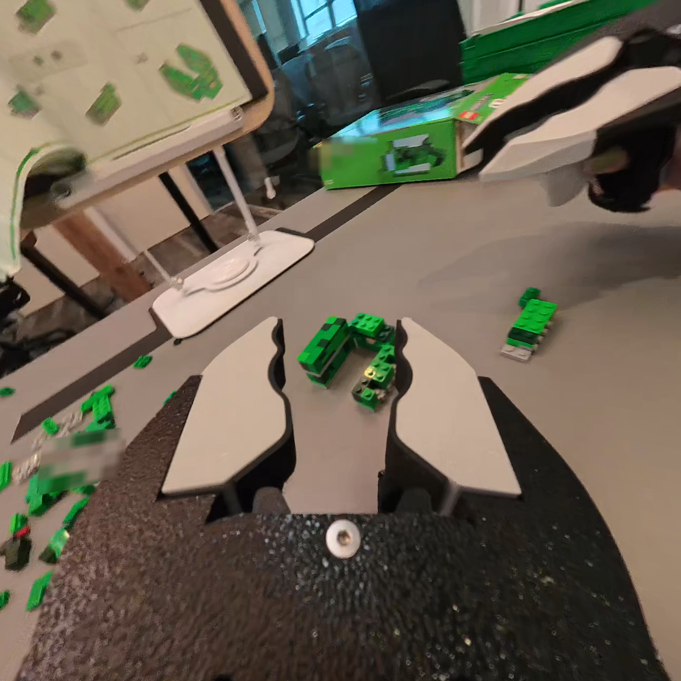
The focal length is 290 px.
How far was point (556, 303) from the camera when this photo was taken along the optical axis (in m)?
0.22

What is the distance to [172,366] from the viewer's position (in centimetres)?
31.0

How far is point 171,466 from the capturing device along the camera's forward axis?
0.07 m

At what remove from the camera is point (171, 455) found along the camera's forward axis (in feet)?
0.22

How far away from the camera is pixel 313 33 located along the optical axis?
436.9 cm

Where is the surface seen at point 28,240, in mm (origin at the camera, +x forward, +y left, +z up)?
(1271, 1390, 444)

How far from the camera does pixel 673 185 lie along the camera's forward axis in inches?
7.37

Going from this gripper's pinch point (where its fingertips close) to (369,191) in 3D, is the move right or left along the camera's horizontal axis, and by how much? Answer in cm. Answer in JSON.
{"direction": "right", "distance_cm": 5.0}

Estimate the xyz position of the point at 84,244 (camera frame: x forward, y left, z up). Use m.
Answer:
(1.844, 1.652, 0.621)

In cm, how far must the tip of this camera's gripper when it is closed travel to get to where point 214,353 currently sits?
21.0

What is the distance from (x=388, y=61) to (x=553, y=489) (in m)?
1.48

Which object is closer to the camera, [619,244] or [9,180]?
[9,180]

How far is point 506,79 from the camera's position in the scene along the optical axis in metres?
0.44

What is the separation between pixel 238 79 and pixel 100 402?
1.264 feet

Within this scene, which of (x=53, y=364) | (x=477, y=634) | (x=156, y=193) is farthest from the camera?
(x=156, y=193)

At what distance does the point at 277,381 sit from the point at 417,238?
0.30 metres

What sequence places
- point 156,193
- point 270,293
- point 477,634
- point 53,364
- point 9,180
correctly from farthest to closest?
point 156,193 → point 53,364 → point 270,293 → point 9,180 → point 477,634

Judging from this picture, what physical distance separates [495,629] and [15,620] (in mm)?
285

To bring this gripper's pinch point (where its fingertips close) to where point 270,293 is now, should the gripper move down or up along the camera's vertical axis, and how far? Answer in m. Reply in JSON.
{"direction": "up", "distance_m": 0.050}

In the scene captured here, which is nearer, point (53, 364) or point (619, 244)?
point (619, 244)

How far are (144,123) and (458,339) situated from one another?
14.41 inches

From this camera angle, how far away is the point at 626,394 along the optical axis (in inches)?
6.31

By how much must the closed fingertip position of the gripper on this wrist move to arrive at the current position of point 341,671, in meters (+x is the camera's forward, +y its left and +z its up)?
(-0.107, 0.000, -0.052)

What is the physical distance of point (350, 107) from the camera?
300.1 centimetres

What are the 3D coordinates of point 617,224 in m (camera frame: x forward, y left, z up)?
(0.257, -0.249, 0.104)

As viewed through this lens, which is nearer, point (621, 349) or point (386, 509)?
point (386, 509)

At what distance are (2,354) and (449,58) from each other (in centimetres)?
280.5
